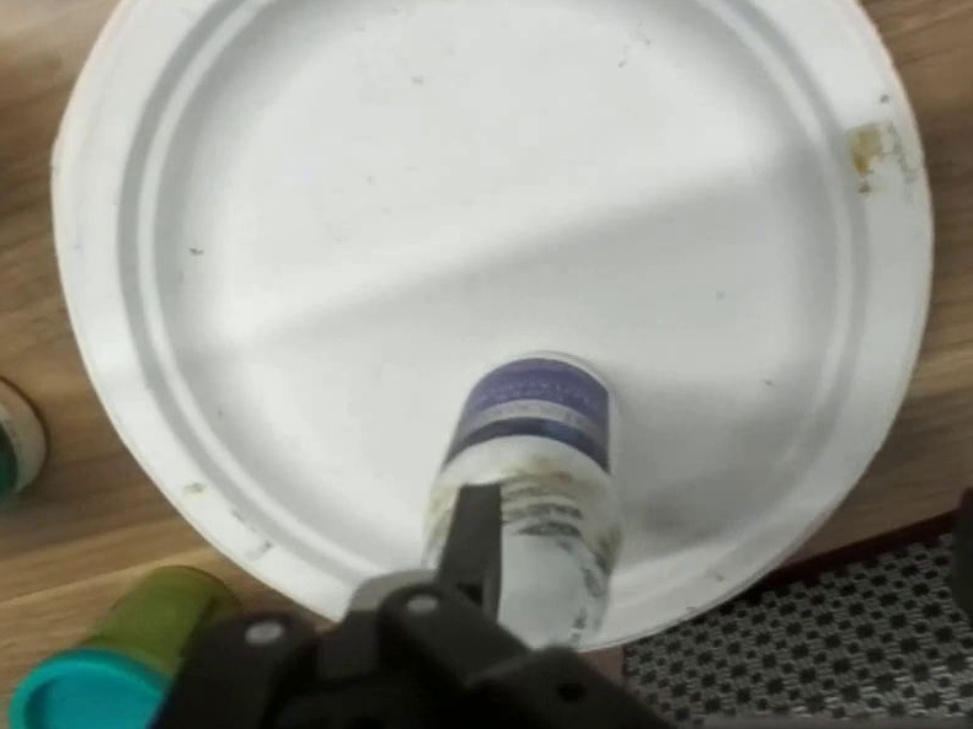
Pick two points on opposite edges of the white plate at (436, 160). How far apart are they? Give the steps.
True span: about 21.6 cm
Opposite edges: (67, 297), (926, 297)
Apparent span = 926 - 67 = 859 px
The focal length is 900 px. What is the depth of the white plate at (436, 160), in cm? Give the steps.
Distance = focal length * true span / apparent span = 900 * 21.6 / 859 = 22.6 cm
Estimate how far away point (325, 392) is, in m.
0.258
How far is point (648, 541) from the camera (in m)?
0.265
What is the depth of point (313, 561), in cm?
26.3
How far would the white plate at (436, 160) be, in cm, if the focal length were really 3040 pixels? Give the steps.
Distance = focal length * true span / apparent span = 3040 * 21.6 / 859 = 76.4 cm
